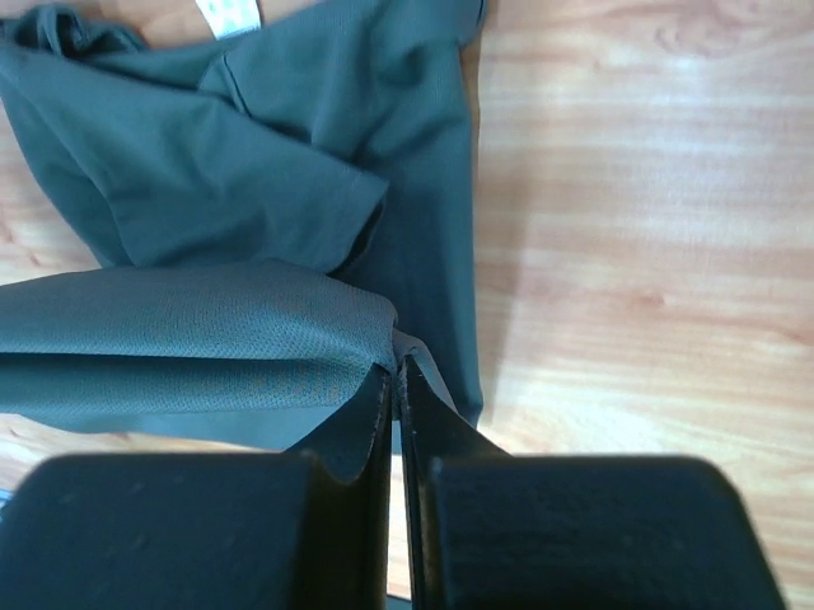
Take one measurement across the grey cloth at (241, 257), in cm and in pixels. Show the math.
True size ≈ 17.4 cm
Edges: (241, 36), (241, 442)
Size in the image = 442 − 36 = 406 px
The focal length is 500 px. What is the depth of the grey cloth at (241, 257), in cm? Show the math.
Distance from the camera = focal length × true size / size in the image = 500 × 17.4 / 406 = 21.4 cm
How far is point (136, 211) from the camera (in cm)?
24.2
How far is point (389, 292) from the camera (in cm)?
23.1
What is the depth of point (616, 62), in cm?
16.7
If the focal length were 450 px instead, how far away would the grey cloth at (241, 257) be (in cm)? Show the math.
Distance from the camera = focal length × true size / size in the image = 450 × 17.4 / 406 = 19.3 cm
